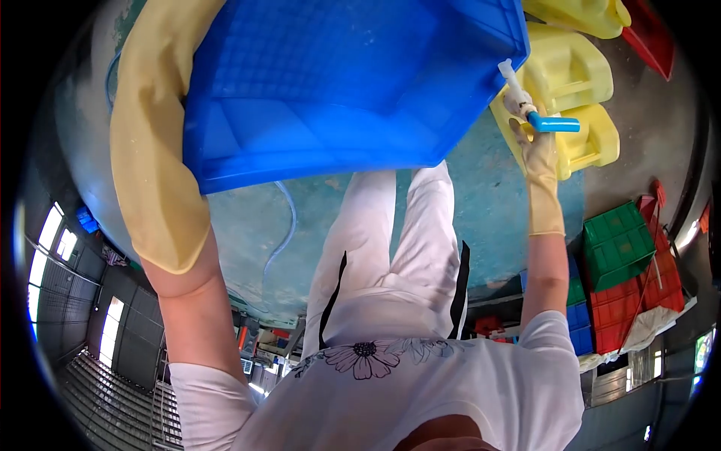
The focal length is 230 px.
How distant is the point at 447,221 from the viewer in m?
0.526

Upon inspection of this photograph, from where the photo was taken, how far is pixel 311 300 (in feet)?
1.517

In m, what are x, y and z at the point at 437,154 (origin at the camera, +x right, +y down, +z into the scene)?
(0.127, -0.163, 0.449)

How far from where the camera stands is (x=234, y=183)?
0.167 metres

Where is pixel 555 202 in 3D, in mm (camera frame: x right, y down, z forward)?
(329, -58, 329)

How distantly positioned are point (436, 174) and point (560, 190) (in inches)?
33.25

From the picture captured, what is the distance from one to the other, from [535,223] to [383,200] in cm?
39.1

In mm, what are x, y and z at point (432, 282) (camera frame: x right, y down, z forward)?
(116, 101, 462)

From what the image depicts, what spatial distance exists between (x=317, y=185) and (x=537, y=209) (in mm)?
1020

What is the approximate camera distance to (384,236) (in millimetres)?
590

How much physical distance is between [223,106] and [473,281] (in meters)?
2.038

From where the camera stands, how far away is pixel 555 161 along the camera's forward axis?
331 millimetres

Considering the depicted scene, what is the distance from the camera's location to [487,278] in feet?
5.800

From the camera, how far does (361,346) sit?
0.820 feet

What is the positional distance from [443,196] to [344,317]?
0.368 m

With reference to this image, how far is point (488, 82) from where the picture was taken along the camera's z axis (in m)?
0.349

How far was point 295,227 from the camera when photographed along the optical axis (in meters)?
1.473
